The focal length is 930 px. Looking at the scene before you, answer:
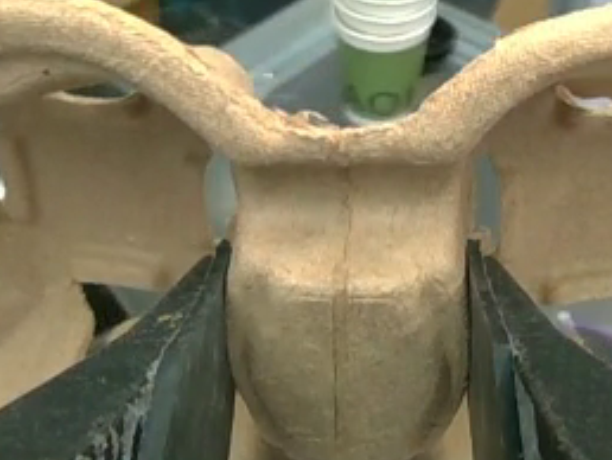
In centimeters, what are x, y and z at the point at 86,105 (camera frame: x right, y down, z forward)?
(-3.5, -2.0, 15.4)

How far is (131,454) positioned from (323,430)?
0.167 ft

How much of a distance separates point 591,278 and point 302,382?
2.57 inches

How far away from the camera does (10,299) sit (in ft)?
0.602

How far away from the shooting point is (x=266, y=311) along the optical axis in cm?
12.8

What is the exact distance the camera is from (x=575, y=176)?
0.511 ft

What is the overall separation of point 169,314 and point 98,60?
34mm

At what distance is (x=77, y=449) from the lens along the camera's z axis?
0.078 metres

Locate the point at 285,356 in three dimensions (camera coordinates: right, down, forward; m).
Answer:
(-0.002, 0.017, 0.129)

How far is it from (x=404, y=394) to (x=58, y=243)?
7.9 centimetres

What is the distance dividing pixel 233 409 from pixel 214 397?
2.1 centimetres

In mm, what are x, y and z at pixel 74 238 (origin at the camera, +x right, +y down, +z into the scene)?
(-42, 1, 177)

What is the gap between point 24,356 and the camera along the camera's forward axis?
0.592 feet

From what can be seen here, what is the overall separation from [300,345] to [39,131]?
0.064m

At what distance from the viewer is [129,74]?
0.405 ft

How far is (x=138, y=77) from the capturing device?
0.402 ft

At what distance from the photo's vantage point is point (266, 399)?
0.134 metres

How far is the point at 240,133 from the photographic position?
0.120 meters
